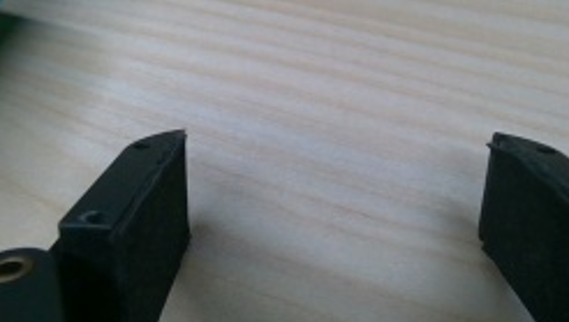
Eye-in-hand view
So is the point at (107, 89) further from the camera than 6 cm, would you say? Format: JSON
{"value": true}
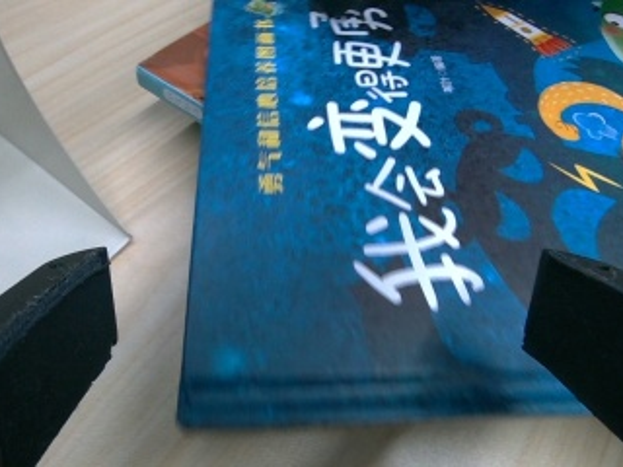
So is the point at (275, 28) further from the camera than 8 cm, would you say? Format: JSON
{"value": true}
